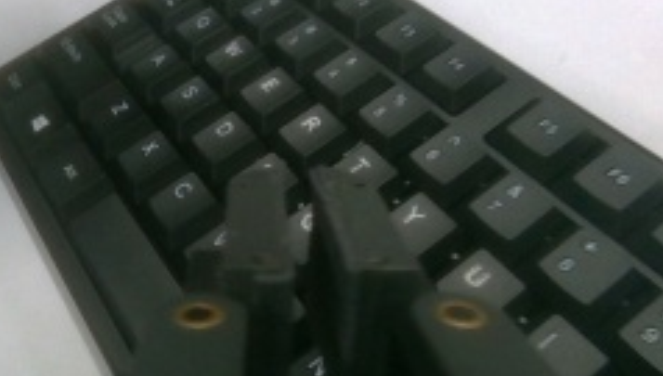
Q1. Distance of the keyboard at column 541, row 188 from the lens? (in cm)
A1. about 14.6 cm

Q2. Estimate, in the real 3D scene, the distance from the spot at column 43, row 221 to the spot at column 327, row 126. (in cm)
A2. about 8.0 cm

Q3. Would you say the spot at column 396, row 32 sits under 10 cm away from the camera?
A3. no

